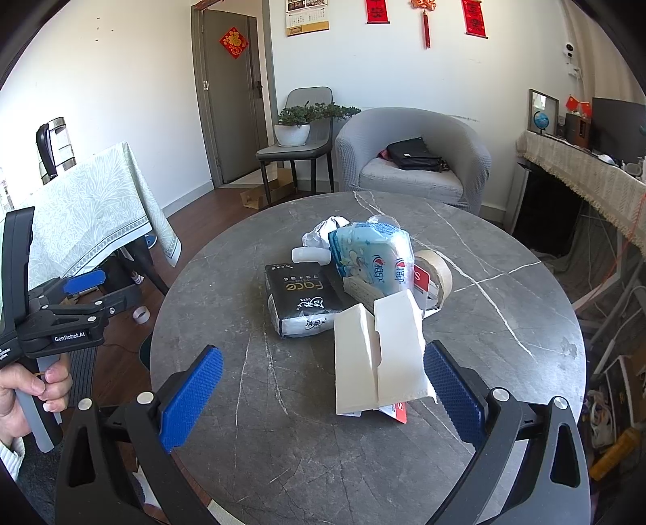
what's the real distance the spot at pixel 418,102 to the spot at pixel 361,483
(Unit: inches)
Looks like 66.2 inches.
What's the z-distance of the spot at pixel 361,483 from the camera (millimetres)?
The spot at pixel 361,483 sits about 103 millimetres away.
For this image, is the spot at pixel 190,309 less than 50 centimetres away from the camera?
Yes
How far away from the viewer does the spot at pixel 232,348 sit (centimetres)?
About 18.6 centimetres.
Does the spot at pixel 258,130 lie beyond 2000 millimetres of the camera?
Yes
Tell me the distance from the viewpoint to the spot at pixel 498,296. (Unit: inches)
Approximately 8.2 inches.
